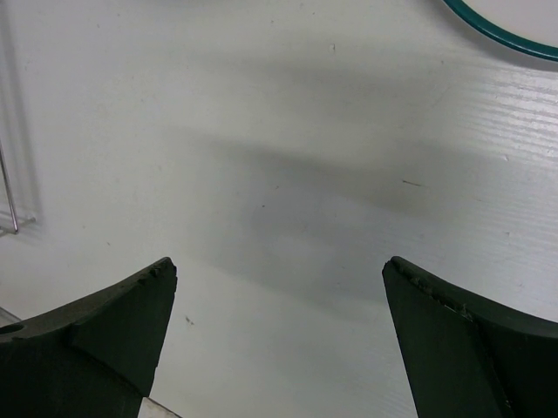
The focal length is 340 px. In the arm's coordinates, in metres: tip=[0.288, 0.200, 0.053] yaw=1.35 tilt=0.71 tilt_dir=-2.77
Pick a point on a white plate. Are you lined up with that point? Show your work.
White plate: pixel (524, 25)
Spot straight below the gripper: (323, 226)
Gap right in the image: about 0.087 m
Gap up in the image: about 0.101 m
Image right, in the arm's axes = (cos(yaw), sin(yaw)) = (cos(1.35), sin(1.35)) = (0.219, 0.976)
Image up, in the arm's axes = (-sin(yaw), cos(yaw)) = (-0.976, 0.219)
Move = gap right * image right + gap up * image up = 0.087 * (0.219, 0.976) + 0.101 * (-0.976, 0.219) = (-0.080, 0.107) m
Target = tip + move = (0.288, 0.200) + (-0.080, 0.107) = (0.208, 0.307) m
Distance to move = sqrt((-0.080)^2 + 0.107^2) = 0.134 m
Lined up (within 0.02 m)? 0.134 >= 0.02, so no
